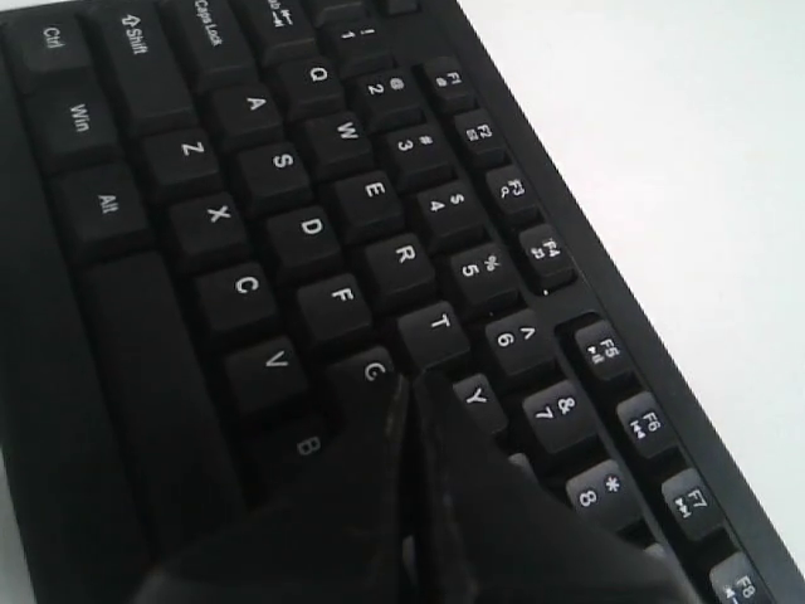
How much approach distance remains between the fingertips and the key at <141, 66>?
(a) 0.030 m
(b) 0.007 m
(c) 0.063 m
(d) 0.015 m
c
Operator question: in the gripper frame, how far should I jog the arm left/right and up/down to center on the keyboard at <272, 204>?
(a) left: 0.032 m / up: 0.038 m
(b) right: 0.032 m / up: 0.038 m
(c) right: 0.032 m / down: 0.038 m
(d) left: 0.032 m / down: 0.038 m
a
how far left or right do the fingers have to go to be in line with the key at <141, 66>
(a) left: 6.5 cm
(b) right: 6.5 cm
a
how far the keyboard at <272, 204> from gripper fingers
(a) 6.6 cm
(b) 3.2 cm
a
